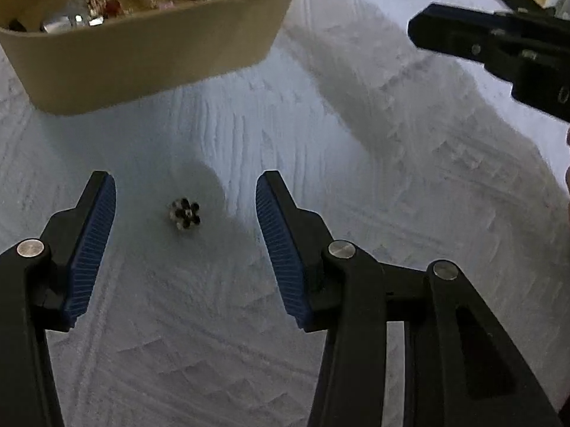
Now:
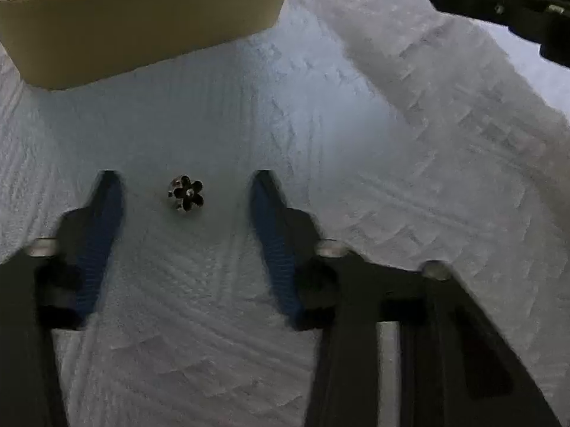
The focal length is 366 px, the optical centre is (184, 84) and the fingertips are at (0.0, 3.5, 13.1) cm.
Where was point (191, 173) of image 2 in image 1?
[190, 196]
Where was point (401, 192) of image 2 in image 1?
[377, 215]
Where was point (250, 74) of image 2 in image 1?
[242, 104]
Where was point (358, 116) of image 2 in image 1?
[340, 144]
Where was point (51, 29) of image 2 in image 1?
[62, 61]
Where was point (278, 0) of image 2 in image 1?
[269, 38]
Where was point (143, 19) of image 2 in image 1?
[148, 56]
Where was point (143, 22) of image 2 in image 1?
[148, 58]
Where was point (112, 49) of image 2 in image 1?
[118, 81]
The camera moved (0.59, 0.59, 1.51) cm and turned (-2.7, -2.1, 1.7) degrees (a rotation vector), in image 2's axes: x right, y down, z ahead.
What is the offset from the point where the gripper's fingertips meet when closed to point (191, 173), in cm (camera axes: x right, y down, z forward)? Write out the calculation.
In image 1: (190, 196)
Lens distortion: small
With the camera's turn undone = (190, 196) rotated by (2.7, 2.1, -1.7) degrees = (206, 177)
Shift in x = 206 - 191 = 15 px
Pixels from centre = 206 - 184 = 22 px
Depth = (focal length × move right - pixels from centre × move ahead) / shift = (366 × 0.59 - 22 × 1.51) / 15 = (215.94 - 33.22) / 15 = 182.72 / 15 = 12.2 cm
Right of the camera = (x - centre x) × depth / focal length = (191 - 184) × 12.2 / 366 = 0.2 cm
Down from the camera = (y - centre y) × depth / focal length = (173 - 84) × 12.2 / 366 = 3.0 cm
From the fingertips = (right, down, depth) - fingertips = (0.2, 3.0, 12.2) - (0.0, 3.5, 13.1) = (0.2, -0.5, -0.9) cm
Would the fingertips close on that exact spot? yes
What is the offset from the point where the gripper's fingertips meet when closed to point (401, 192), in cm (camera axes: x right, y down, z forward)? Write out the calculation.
In image 1: (377, 215)
Lens distortion: too large to triangulate
Depth by eye ≈ 12.4 cm
Right of the camera ≈ 8.8 cm
Down from the camera ≈ 4.4 cm
From the fingertips = (right, down, depth) - fingertips = (8.8, 4.4, 12.4) - (0.0, 3.5, 13.1) = (8.8, 0.9, -0.7) cm
Would the fingertips close on that exact spot? no
